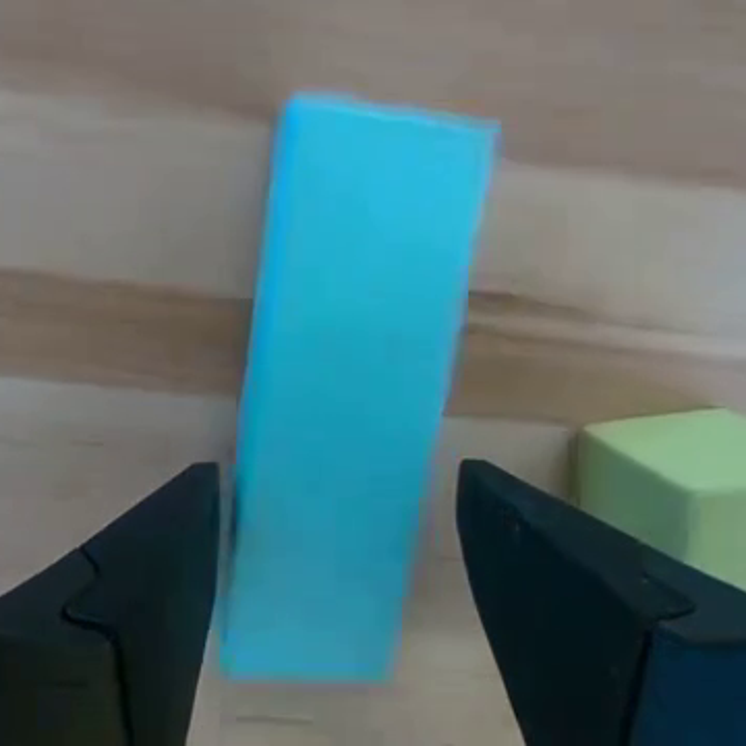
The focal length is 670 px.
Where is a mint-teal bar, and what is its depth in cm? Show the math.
Pixel: (355, 394)
Edges: (301, 679), (390, 108)
Span in the image = sqrt((390 - 301)^2 + (679 - 108)^2) = 578 px
Actual span ≈ 9.0 cm
Depth = focal length * actual span / span in the image = 670 * 9.0 / 578 = 10.4 cm
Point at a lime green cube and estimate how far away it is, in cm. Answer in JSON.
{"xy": [728, 508], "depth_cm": 9.7}
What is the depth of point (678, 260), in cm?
12.2
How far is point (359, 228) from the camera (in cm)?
9.5
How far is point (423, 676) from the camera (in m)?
0.136
